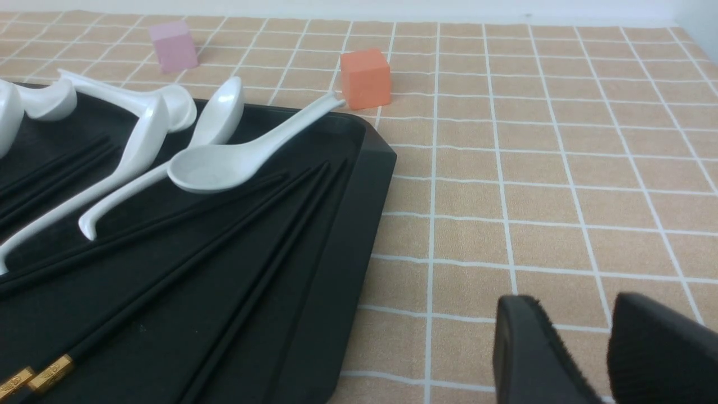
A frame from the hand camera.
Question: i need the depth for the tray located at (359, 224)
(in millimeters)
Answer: 310 millimeters

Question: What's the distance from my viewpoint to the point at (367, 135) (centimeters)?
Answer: 39 centimeters

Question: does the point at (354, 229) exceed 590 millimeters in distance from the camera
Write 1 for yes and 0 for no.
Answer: 0

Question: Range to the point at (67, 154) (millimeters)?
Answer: 391 millimeters

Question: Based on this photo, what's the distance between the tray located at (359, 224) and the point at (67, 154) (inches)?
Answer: 10 inches

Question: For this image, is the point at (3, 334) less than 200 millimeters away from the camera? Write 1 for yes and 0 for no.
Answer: 0

